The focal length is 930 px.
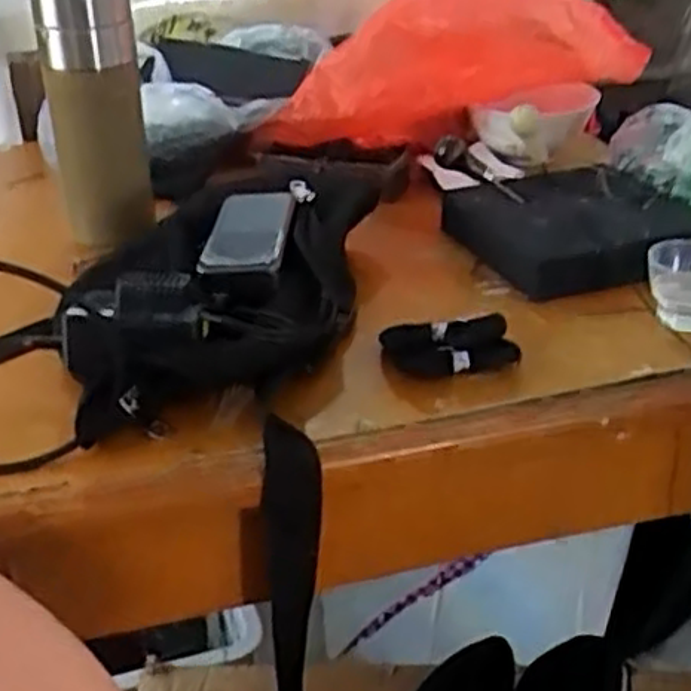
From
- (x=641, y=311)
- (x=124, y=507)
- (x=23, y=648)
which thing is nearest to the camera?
(x=23, y=648)

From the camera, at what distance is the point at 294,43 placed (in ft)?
2.901

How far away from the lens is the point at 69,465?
0.474m

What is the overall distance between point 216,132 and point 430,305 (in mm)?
315

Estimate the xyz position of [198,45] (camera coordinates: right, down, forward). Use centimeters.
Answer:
(-14.7, -30.0, 93.3)

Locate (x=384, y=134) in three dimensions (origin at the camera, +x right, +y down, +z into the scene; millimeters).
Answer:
(34, -187, 826)

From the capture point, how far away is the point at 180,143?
832mm

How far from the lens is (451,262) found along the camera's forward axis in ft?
2.222

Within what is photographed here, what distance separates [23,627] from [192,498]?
0.497ft

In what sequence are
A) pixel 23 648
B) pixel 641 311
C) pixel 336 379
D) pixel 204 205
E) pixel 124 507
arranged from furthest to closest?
pixel 204 205 → pixel 641 311 → pixel 336 379 → pixel 124 507 → pixel 23 648

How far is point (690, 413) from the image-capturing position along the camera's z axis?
54.0 centimetres

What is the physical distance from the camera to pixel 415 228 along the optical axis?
0.716 metres

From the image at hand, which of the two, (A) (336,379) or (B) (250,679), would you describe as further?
(B) (250,679)

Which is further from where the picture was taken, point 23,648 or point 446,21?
point 446,21

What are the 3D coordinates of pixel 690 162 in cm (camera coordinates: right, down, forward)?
(25.6, -13.6, 69.7)

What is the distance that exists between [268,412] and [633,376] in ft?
0.692

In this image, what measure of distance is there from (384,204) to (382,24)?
16.1cm

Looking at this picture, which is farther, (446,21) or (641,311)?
(446,21)

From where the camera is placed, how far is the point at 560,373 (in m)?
0.533

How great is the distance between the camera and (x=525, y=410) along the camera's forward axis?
517mm

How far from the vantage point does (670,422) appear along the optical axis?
540 mm

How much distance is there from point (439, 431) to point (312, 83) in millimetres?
447

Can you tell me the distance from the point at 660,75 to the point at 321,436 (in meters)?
0.900
